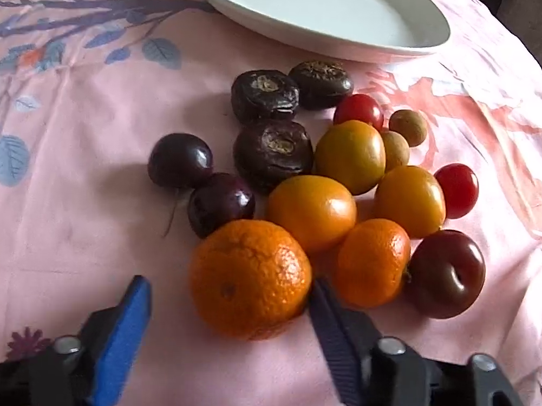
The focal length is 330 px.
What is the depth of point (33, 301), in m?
0.127
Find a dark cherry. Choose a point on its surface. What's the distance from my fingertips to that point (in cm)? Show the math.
Where the fingertips would meet: at (227, 282), depth ~ 13.1 cm
Dark cherry: at (181, 158), depth ~ 14.9 cm
Ahead = object depth - fingertip depth = 14.9 - 13.1 = 1.8 cm
Right of the fingertips ~ -2.1 cm
Down from the fingertips ~ -5.1 cm
Straight-line distance = sqrt(ahead**2 + right**2 + down**2) = sqrt(1.8**2 + (-2.1)**2 + (-5.1)**2) = 5.8 cm
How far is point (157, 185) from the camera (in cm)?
15.6
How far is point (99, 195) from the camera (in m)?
0.159
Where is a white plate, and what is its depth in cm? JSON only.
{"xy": [325, 0], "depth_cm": 28.0}
